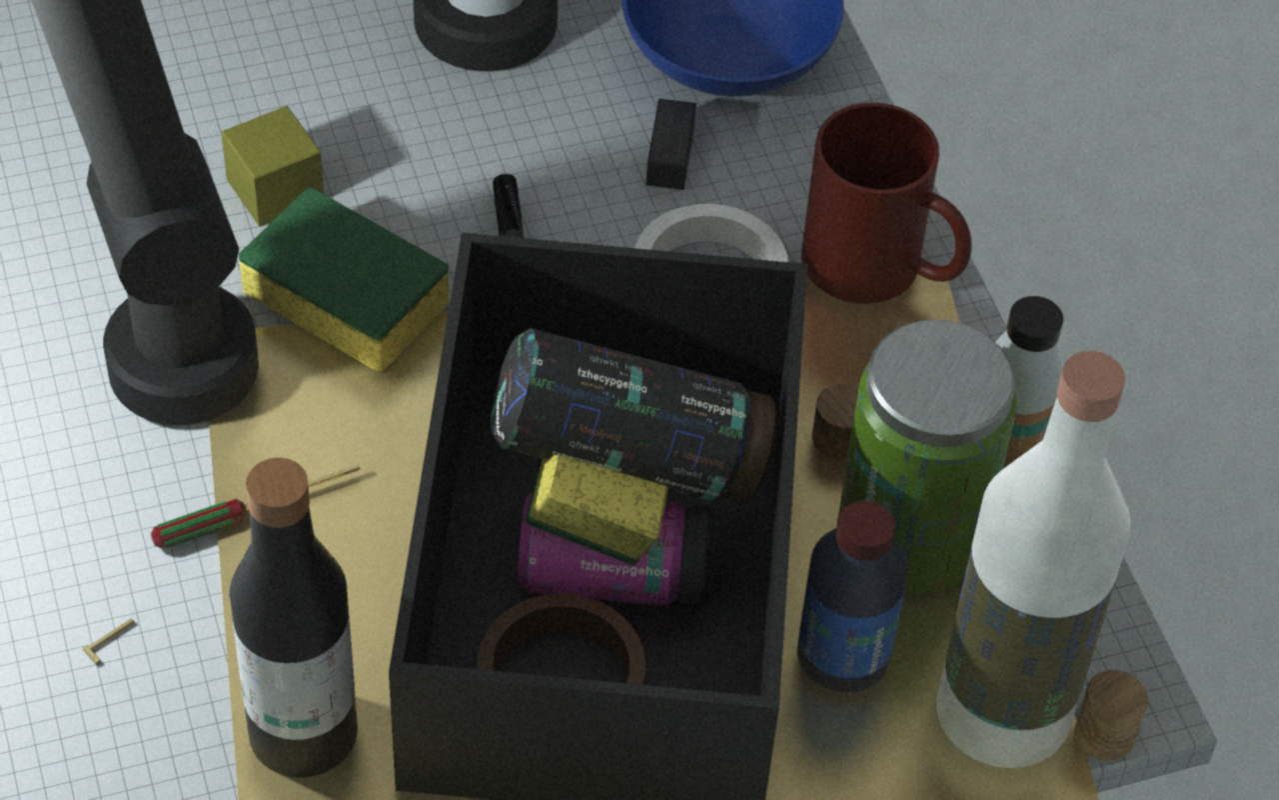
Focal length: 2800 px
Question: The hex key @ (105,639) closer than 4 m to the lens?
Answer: Yes.

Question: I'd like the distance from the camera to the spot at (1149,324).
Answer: 2.81 m.

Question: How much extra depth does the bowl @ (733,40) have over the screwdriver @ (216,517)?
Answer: 0.27 m.

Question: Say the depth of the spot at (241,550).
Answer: 1.62 m.

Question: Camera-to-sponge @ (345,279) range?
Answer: 1.70 m.

